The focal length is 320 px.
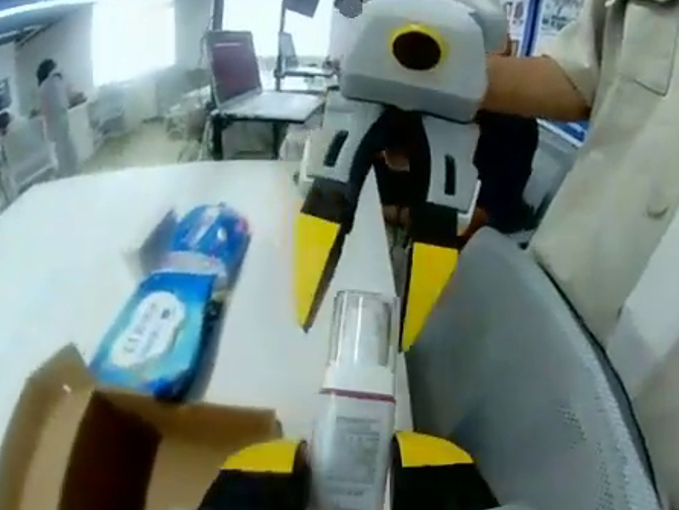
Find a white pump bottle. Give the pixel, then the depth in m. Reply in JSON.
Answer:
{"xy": [349, 434], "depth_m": 0.095}

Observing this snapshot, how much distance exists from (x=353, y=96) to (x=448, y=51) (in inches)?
2.32

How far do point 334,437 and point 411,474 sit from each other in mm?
32

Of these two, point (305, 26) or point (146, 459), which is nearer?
point (146, 459)

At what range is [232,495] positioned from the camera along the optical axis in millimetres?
60

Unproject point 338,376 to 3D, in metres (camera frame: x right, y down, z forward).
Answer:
(0.000, 0.043, 0.110)

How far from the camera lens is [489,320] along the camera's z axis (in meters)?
0.28

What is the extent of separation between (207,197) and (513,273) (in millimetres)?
565

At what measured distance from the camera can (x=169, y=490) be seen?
195mm

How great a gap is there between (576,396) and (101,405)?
37.2 cm

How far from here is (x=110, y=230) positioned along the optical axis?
0.51 metres

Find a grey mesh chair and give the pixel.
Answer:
(527, 419)

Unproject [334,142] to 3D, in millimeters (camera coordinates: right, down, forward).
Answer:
(-3, -59, 160)

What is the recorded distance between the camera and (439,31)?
0.12 metres

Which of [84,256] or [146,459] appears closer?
[146,459]

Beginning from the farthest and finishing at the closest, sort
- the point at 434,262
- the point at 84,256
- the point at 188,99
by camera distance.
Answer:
the point at 188,99 > the point at 84,256 > the point at 434,262

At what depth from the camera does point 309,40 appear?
3.36 metres

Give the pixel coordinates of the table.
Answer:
[32,282]

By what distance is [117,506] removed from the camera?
0.510ft

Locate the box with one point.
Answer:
(78, 480)

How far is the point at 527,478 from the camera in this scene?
0.594 ft
